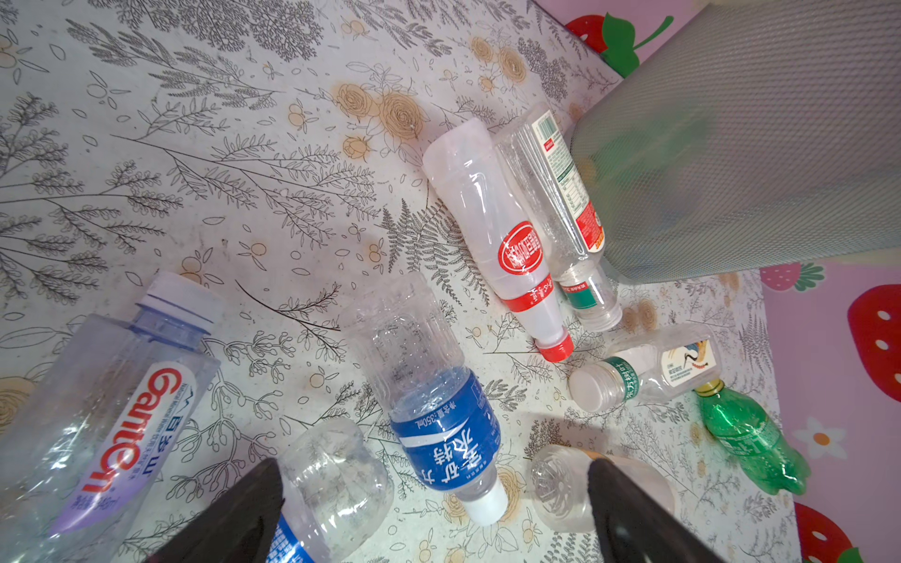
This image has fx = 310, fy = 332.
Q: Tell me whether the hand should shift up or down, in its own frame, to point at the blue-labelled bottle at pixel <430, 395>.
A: down
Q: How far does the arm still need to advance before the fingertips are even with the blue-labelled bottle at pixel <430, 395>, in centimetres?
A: 8.0 cm
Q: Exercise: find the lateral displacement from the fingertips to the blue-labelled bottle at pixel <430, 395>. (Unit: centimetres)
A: 0.3 cm to the left
